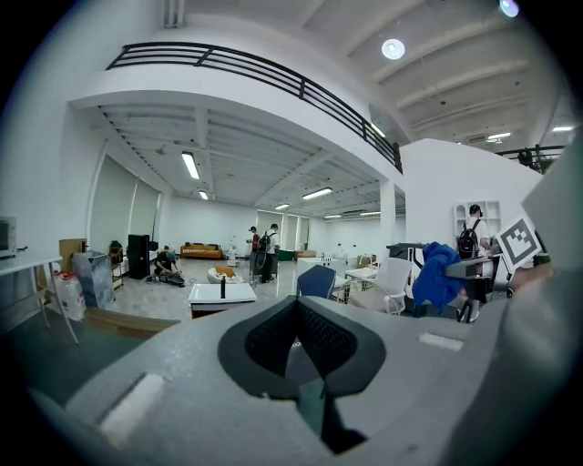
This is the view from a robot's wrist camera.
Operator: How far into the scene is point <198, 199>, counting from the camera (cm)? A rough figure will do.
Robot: 469 centimetres
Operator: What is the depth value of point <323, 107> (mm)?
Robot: 1789 millimetres
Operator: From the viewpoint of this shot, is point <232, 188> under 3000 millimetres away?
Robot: No
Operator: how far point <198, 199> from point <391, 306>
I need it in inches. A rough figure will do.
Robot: 245 inches
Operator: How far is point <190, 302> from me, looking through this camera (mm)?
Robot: 930 millimetres
